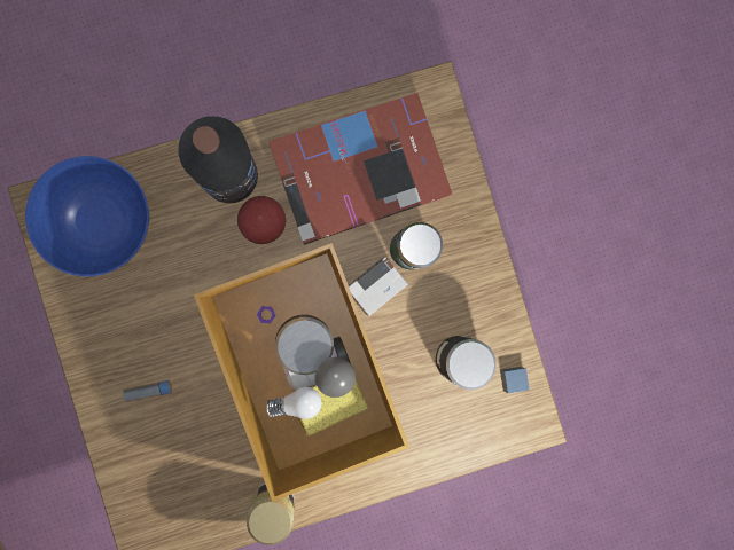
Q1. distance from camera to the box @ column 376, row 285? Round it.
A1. 1.2 metres

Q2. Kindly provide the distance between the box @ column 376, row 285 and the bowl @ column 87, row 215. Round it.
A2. 0.5 metres

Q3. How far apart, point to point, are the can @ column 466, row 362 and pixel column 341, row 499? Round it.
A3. 0.3 metres

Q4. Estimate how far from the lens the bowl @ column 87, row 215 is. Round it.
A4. 1.3 metres

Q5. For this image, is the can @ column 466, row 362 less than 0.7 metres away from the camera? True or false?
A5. false

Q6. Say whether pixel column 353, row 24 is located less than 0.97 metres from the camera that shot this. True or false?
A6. false

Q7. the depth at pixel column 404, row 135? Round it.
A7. 1.3 metres

